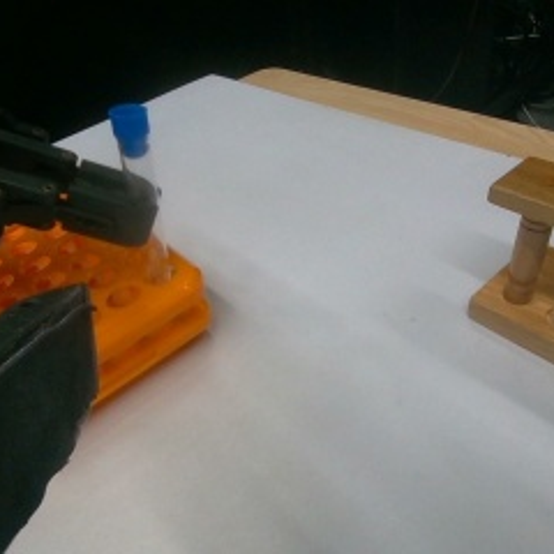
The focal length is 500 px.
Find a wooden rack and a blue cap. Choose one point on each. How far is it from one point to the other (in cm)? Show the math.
Wooden rack: at (548, 190), depth ≈ 21.5 cm
Blue cap: at (128, 114), depth ≈ 21.6 cm
Gap in the image plane ≈ 18.4 cm
Depth gap = 21.6 - 21.5 = 0.1 cm
Straight-line distance = √(gap in the image plane² + depth gap²) = √(18.4² + 0.1²) = 18.4 cm
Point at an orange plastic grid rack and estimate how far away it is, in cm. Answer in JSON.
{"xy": [151, 315], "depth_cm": 24.8}
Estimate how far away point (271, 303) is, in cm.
31.0
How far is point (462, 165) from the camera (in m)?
0.402
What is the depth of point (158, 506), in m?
0.221
